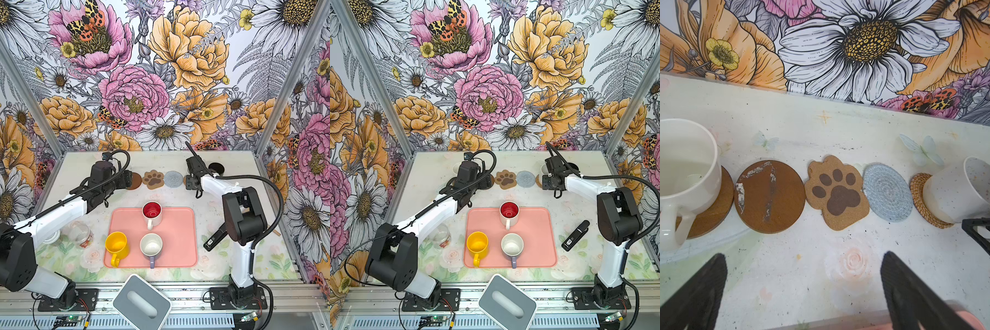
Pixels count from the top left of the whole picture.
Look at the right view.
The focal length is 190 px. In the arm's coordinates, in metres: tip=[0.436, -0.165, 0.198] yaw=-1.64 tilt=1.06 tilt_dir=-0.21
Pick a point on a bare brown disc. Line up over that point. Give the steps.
Bare brown disc: at (771, 197)
Going straight down, the gripper lands at: (768, 281)
Offset right in the image ~ -0.008 m
Offset up in the image ~ 0.103 m
Image right, in the arm's axes = (cos(yaw), sin(yaw)) = (cos(-1.64), sin(-1.64)) = (-0.069, -0.998)
Image up, in the arm's axes = (-sin(yaw), cos(yaw)) = (0.998, -0.069)
Move = offset right * image right + offset up * image up = -0.008 * (-0.069, -0.998) + 0.103 * (0.998, -0.069) = (0.103, 0.001) m
Target = tip + move = (0.436, -0.165) + (0.103, 0.001) = (0.539, -0.164) m
Length of the move = sqrt(0.103**2 + 0.001**2) = 0.103 m
Lined up to begin with (within 0.02 m)? 0.103 >= 0.02, so no
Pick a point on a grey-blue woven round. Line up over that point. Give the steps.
Grey-blue woven round: at (887, 194)
Going straight down, the gripper lands at: (768, 281)
Offset right in the image ~ 0.210 m
Offset up in the image ~ 0.130 m
Image right, in the arm's axes = (cos(yaw), sin(yaw)) = (cos(-1.64), sin(-1.64)) = (-0.069, -0.998)
Image up, in the arm's axes = (-sin(yaw), cos(yaw)) = (0.998, -0.069)
Move = offset right * image right + offset up * image up = 0.210 * (-0.069, -0.998) + 0.130 * (0.998, -0.069) = (0.115, -0.219) m
Target = tip + move = (0.436, -0.165) + (0.115, -0.219) = (0.551, -0.384) m
Length of the move = sqrt(0.115**2 + (-0.219)**2) = 0.247 m
Lined up to begin with (within 0.02 m)? 0.247 >= 0.02, so no
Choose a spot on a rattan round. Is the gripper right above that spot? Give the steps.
Rattan round: at (919, 197)
Going straight down, the gripper lands at: (768, 281)
Offset right in the image ~ 0.282 m
Offset up in the image ~ 0.132 m
Image right, in the arm's axes = (cos(yaw), sin(yaw)) = (cos(-1.64), sin(-1.64)) = (-0.069, -0.998)
Image up, in the arm's axes = (-sin(yaw), cos(yaw)) = (0.998, -0.069)
Move = offset right * image right + offset up * image up = 0.282 * (-0.069, -0.998) + 0.132 * (0.998, -0.069) = (0.112, -0.291) m
Target = tip + move = (0.436, -0.165) + (0.112, -0.291) = (0.548, -0.456) m
Length of the move = sqrt(0.112**2 + (-0.291)**2) = 0.312 m
Lined up (within 0.02 m)? 0.312 >= 0.02, so no
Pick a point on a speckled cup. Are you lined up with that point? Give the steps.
Speckled cup: at (959, 191)
Going straight down, the gripper lands at: (768, 281)
Offset right in the image ~ 0.279 m
Offset up in the image ~ 0.110 m
Image right, in the arm's axes = (cos(yaw), sin(yaw)) = (cos(-1.64), sin(-1.64)) = (-0.069, -0.998)
Image up, in the arm's axes = (-sin(yaw), cos(yaw)) = (0.998, -0.069)
Move = offset right * image right + offset up * image up = 0.279 * (-0.069, -0.998) + 0.110 * (0.998, -0.069) = (0.091, -0.286) m
Target = tip + move = (0.436, -0.165) + (0.091, -0.286) = (0.527, -0.451) m
Length of the move = sqrt(0.091**2 + (-0.286)**2) = 0.300 m
Lined up (within 0.02 m)? 0.300 >= 0.02, so no
